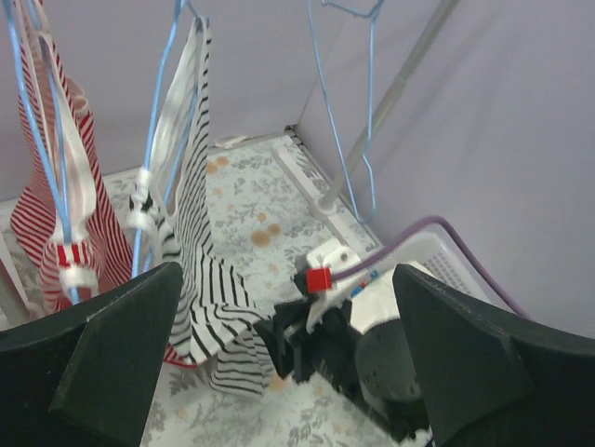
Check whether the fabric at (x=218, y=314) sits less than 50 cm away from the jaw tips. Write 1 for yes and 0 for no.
1
